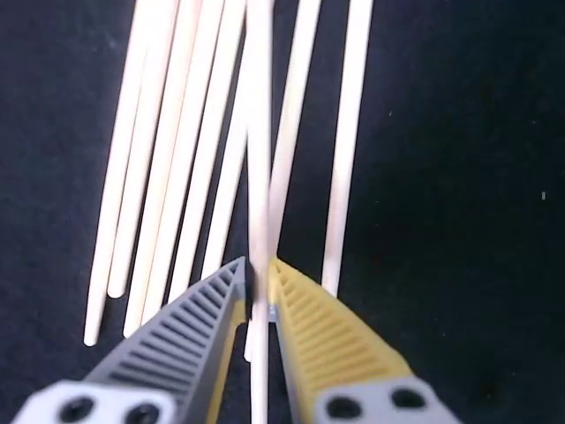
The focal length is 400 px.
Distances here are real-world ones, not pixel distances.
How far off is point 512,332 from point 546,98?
0.271 ft

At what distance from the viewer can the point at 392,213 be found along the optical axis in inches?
5.06

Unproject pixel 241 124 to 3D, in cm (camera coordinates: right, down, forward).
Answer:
(-0.9, -2.4, 11.8)

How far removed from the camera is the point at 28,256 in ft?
0.45

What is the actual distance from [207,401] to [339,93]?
0.283 ft

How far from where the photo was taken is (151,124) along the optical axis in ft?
0.39

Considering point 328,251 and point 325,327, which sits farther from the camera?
point 328,251

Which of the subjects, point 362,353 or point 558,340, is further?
point 558,340

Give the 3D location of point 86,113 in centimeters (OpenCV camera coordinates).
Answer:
(-5.5, -2.8, 11.9)

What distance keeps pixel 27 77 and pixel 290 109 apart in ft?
0.25

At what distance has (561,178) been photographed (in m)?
0.12

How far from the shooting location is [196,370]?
3.34 inches

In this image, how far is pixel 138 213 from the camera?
12.9cm

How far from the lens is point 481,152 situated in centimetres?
12.1

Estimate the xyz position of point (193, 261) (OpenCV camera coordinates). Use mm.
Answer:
(-27, 18, 136)

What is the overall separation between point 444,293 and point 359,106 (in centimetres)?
7.2

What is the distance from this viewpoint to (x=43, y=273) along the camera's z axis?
139 mm

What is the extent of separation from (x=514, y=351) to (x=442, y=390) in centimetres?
3.0

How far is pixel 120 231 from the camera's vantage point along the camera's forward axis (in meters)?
0.13

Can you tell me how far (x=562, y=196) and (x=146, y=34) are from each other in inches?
5.26
